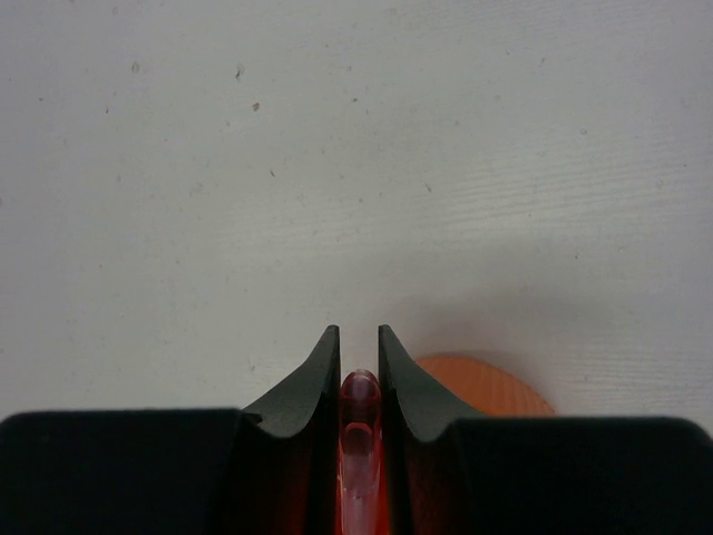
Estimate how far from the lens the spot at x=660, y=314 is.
0.236 m
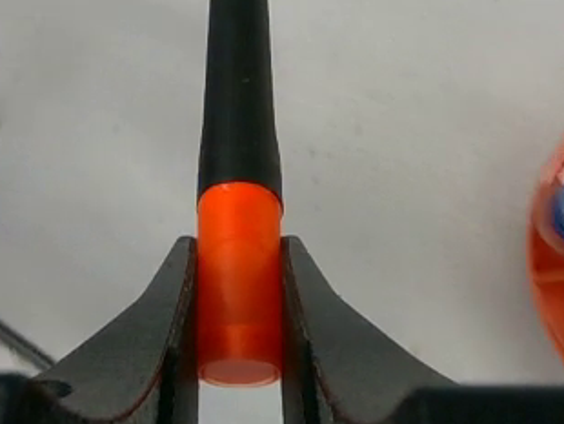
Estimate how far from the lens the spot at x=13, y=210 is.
0.477 m
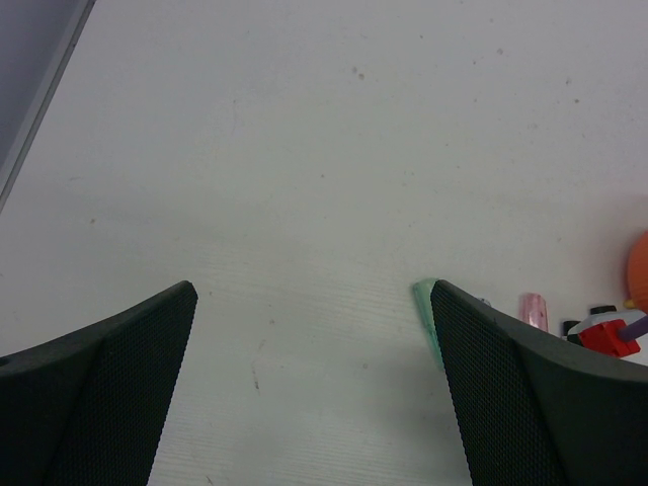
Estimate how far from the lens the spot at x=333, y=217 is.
0.393 m
